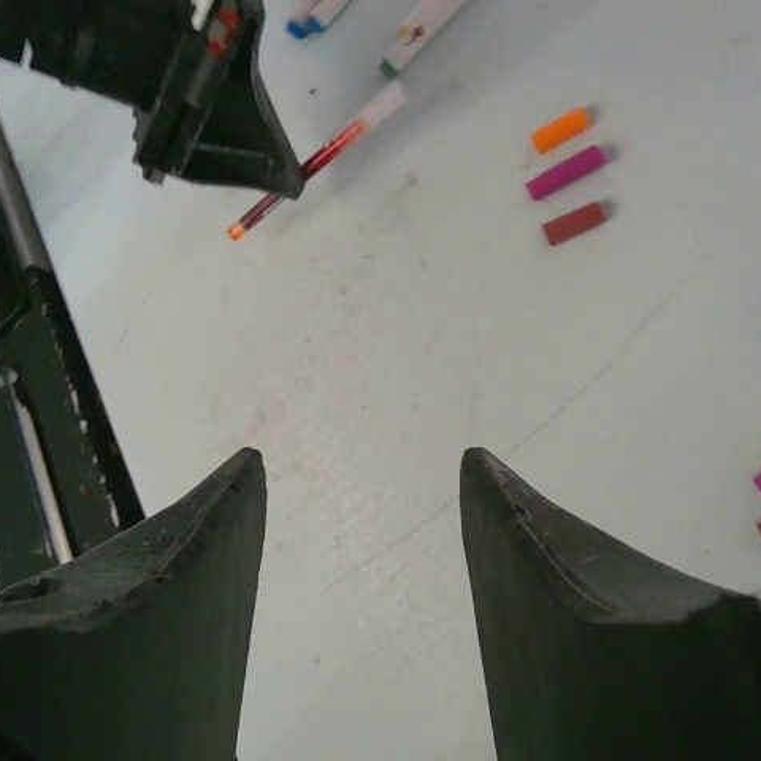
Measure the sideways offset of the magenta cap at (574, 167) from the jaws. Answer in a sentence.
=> That's 11.0 centimeters to the right.
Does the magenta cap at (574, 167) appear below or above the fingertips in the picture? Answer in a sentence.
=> The magenta cap at (574, 167) appears above the fingertips in the picture.
